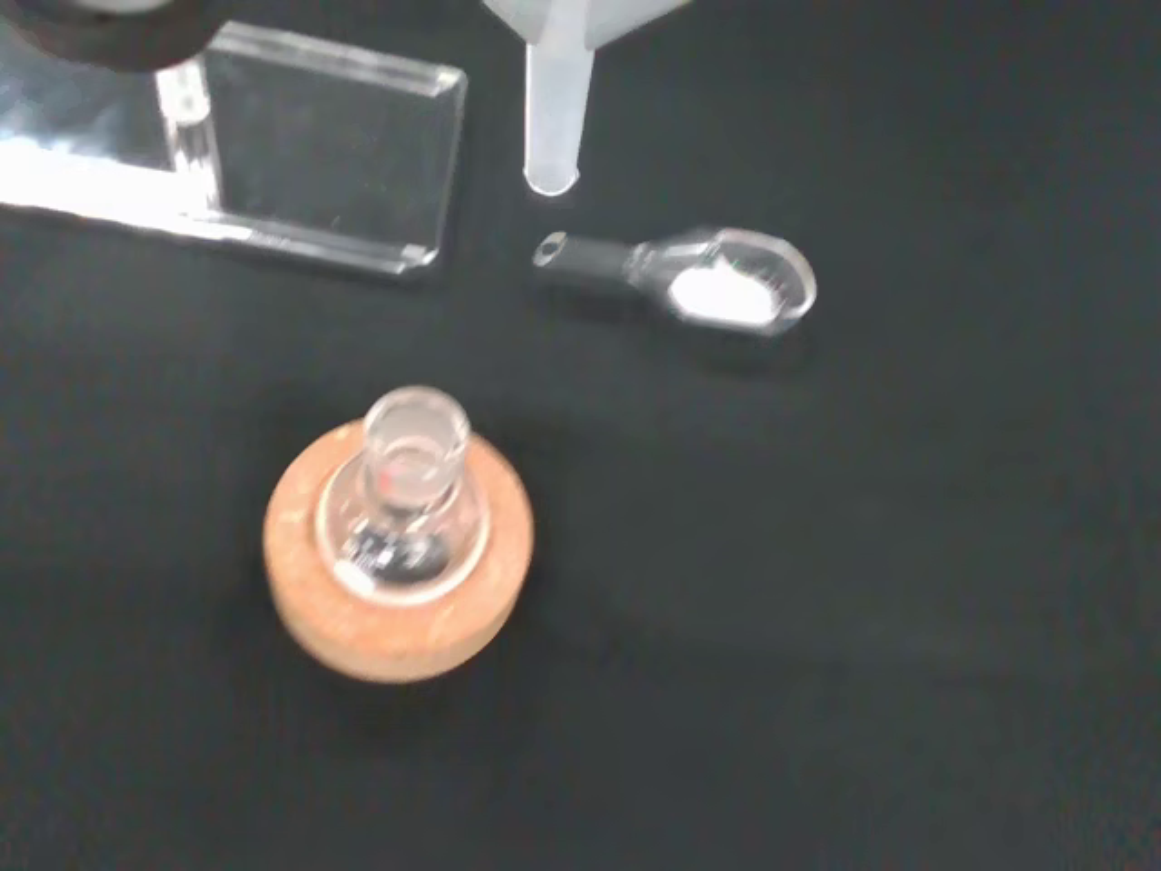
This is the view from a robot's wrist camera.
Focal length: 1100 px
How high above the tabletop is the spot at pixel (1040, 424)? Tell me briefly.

Its height is 0.0 cm.

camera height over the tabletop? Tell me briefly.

The camera is at 34.1 cm.

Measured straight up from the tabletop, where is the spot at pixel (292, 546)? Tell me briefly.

It's 2.9 cm up.

